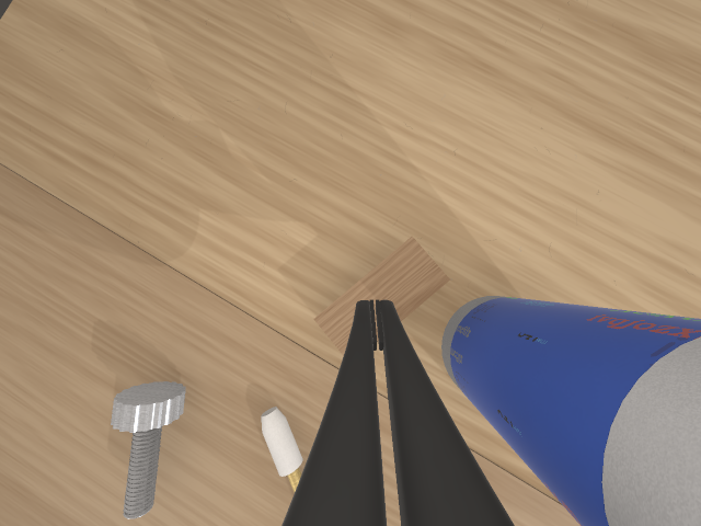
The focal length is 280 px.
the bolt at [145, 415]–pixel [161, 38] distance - 8.2 in.
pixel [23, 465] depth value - 6.0 in.
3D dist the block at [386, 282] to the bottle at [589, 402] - 3.3 in.
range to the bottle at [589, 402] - 2.1 in.
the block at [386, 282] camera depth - 5.2 in.
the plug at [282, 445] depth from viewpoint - 5.3 in.
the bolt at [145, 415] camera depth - 4.9 in.
